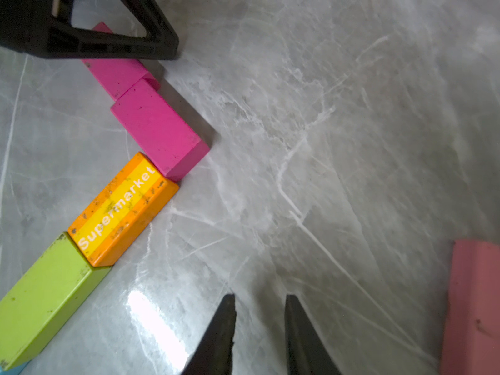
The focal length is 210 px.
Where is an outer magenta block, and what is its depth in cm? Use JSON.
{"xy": [166, 138], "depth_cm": 12.3}
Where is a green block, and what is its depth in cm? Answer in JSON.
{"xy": [21, 326], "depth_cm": 10.9}
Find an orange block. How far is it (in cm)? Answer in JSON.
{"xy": [116, 216], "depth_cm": 11.6}
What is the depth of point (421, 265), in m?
0.108
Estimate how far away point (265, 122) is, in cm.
13.5
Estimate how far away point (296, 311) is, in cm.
8.2
